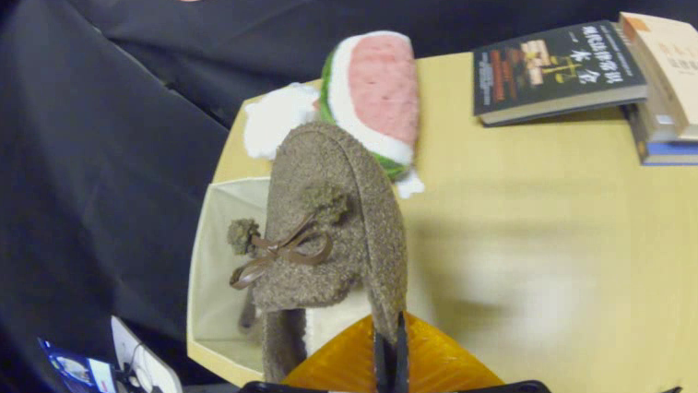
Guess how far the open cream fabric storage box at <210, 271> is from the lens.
0.391 m
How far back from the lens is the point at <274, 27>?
0.610 m
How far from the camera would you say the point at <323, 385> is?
0.079 m
